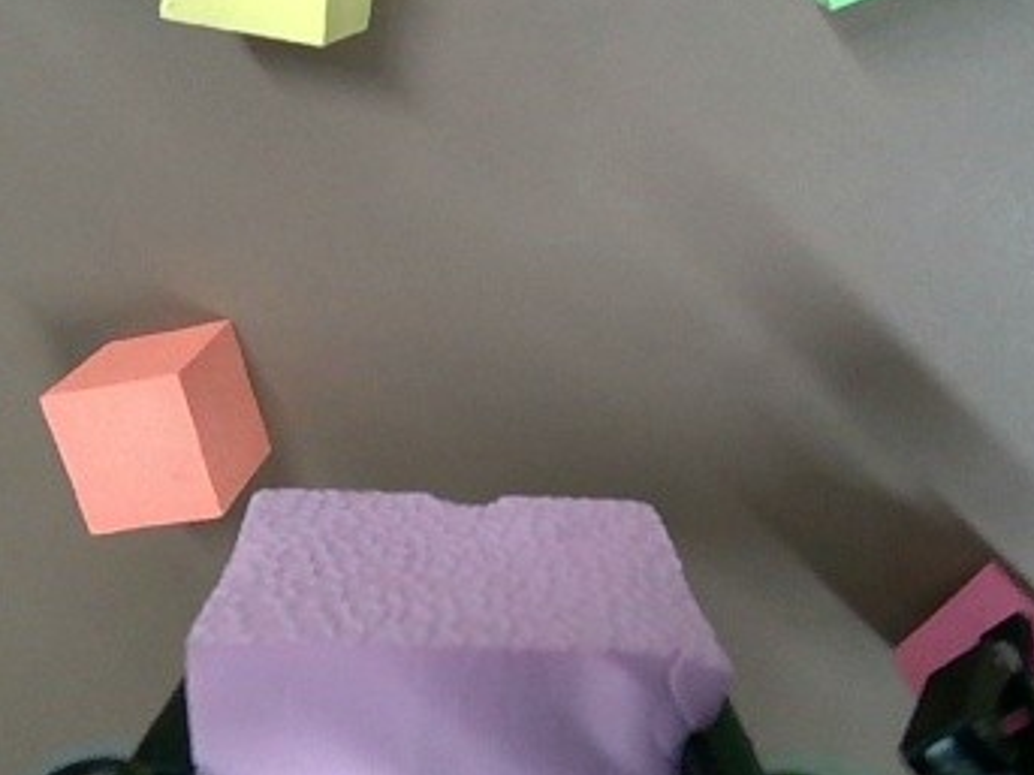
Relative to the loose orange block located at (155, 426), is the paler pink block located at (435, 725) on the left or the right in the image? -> Right.
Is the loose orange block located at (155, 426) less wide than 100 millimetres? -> Yep.
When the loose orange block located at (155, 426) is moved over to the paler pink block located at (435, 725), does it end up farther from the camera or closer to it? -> Closer.
